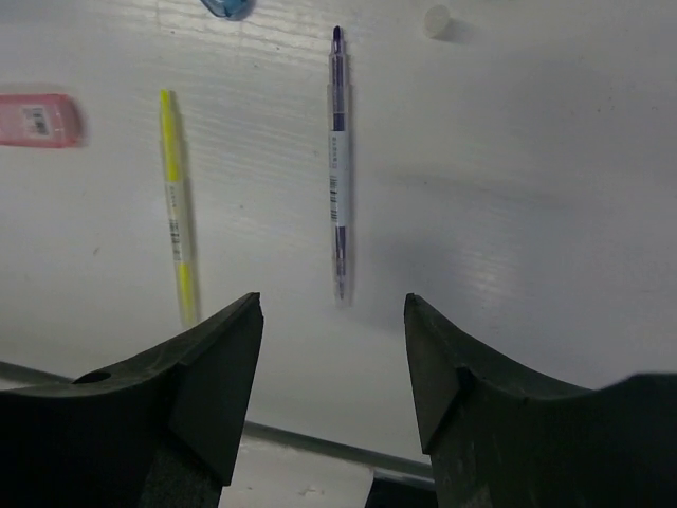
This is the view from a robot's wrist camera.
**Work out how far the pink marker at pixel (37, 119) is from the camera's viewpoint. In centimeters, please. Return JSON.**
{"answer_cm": 21.2}

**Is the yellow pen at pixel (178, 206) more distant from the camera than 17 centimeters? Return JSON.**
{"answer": true}

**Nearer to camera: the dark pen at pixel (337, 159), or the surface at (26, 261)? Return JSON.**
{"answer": "dark pen at pixel (337, 159)"}

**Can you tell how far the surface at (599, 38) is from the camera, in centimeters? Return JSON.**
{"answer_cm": 17.8}

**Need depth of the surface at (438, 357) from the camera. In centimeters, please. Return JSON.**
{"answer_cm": 9.1}

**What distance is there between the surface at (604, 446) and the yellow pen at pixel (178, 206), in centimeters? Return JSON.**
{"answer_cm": 22.8}

